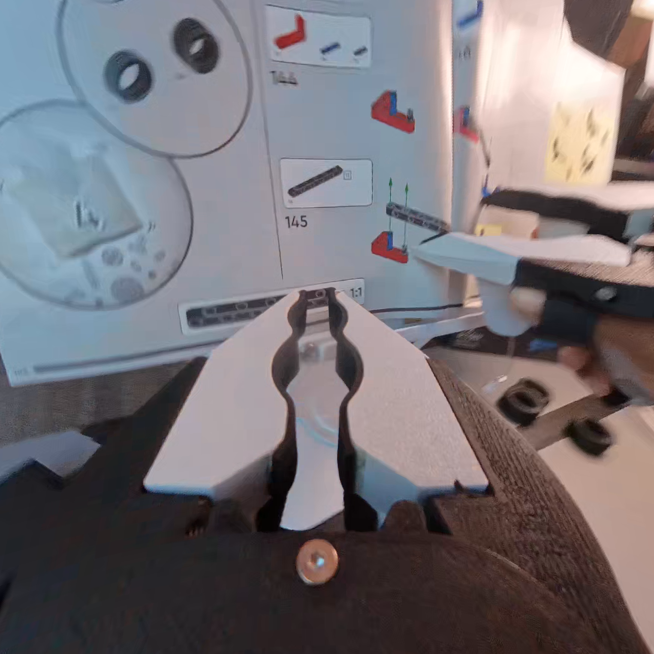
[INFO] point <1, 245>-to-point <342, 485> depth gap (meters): 0.177
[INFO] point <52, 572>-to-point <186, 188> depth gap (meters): 0.104
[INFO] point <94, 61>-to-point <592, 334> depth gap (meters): 0.034
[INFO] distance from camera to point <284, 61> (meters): 0.161
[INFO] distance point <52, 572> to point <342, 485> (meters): 0.284
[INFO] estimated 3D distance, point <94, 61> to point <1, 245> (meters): 0.081
